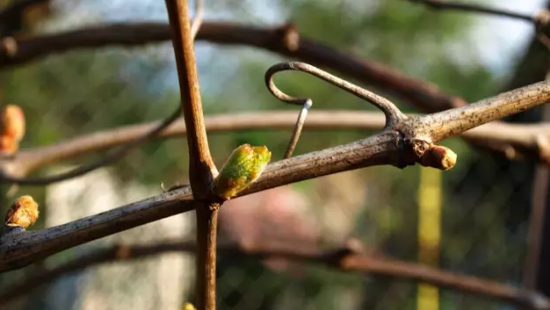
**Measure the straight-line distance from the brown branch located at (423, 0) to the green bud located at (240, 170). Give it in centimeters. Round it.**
18 cm

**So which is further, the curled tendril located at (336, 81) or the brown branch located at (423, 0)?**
the brown branch

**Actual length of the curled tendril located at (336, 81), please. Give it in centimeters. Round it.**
3 cm

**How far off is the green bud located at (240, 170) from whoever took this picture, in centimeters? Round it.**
26 cm

